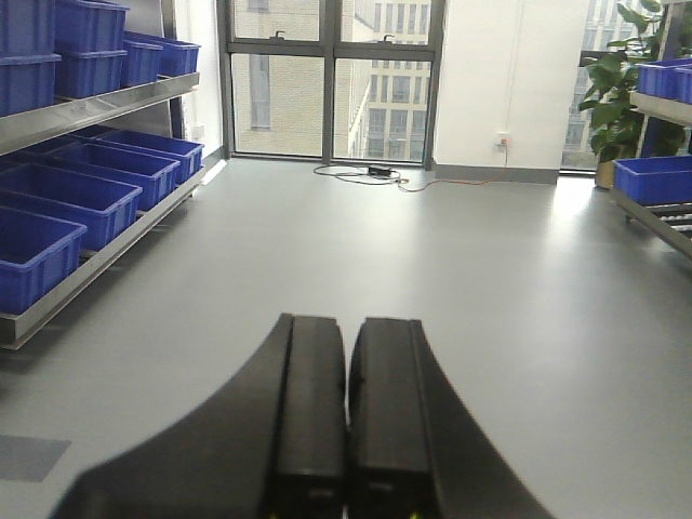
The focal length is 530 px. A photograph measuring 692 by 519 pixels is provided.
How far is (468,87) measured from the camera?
3.632 m

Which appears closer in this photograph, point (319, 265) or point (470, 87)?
point (319, 265)

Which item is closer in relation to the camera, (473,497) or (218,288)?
(473,497)

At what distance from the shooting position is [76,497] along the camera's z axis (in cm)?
6.8

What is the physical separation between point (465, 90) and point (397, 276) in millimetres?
1857

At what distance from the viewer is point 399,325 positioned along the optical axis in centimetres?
11.9

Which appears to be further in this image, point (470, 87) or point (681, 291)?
point (470, 87)

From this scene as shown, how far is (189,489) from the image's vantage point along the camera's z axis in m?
0.068

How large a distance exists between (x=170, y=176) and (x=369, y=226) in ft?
3.435

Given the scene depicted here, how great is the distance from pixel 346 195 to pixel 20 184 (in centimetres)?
181.6

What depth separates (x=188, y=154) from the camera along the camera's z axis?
2.689 metres

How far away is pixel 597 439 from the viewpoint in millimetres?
1413

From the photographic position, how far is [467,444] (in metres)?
0.085

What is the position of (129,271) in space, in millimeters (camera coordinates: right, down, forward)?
(-857, 151, 2256)

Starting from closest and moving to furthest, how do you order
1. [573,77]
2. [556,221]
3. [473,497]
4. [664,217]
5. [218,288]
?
[473,497]
[218,288]
[664,217]
[556,221]
[573,77]

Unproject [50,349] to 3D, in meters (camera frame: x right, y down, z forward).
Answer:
(-0.906, 0.365, 1.724)

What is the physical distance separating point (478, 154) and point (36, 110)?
292.9 cm

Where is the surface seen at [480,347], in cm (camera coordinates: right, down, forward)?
(50.2, 38.1, 182.5)

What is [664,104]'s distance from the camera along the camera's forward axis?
8.098ft

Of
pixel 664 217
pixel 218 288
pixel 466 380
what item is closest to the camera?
pixel 466 380

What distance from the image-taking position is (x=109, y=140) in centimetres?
280.3

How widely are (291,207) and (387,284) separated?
1.041 m

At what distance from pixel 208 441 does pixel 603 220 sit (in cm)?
337.0
